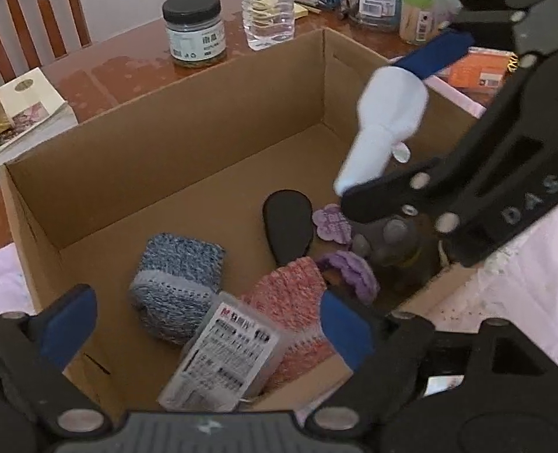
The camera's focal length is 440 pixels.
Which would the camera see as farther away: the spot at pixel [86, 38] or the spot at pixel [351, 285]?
spot at pixel [86, 38]

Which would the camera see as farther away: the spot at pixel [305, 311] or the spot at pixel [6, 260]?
spot at pixel [6, 260]

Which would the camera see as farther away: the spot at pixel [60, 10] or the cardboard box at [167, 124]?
spot at pixel [60, 10]

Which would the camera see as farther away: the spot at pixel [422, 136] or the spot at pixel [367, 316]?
spot at pixel [422, 136]

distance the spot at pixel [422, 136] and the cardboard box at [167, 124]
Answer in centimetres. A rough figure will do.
20

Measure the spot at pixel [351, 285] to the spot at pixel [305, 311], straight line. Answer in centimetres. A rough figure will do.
4

